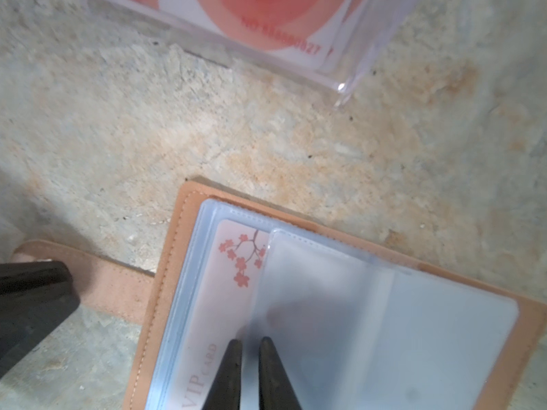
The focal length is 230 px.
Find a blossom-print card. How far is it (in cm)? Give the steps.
Position in the image: (220, 309)
Opposite edges: (191, 312), (244, 328)
Span in pixels = √((244 - 191)² + (328 - 312)²) = 55 px
Physical span ≈ 2.4 cm
Depth = focal length × physical span / span in pixels = 230 × 2.4 / 55 = 10.0 cm
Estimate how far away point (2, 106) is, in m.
0.09
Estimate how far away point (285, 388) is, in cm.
6.7
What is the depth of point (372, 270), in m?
0.10
